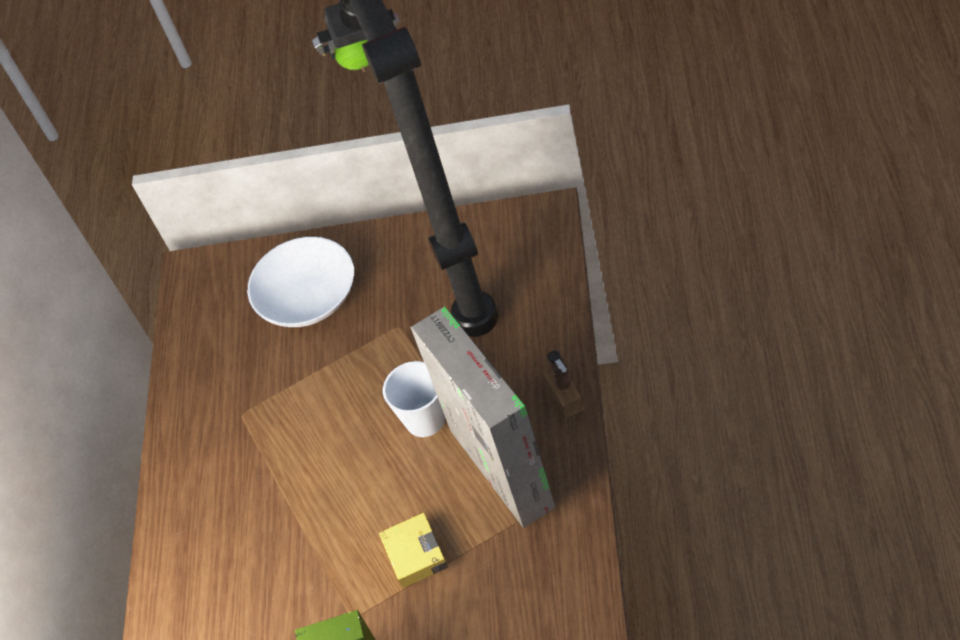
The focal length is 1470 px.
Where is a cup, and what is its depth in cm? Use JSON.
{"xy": [414, 396], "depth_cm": 224.4}
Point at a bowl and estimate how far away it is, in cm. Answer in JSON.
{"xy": [301, 282], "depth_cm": 244.3}
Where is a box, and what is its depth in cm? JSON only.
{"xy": [484, 416], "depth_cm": 189.4}
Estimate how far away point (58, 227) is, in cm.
241.7
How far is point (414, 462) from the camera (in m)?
2.204
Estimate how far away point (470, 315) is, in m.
2.292
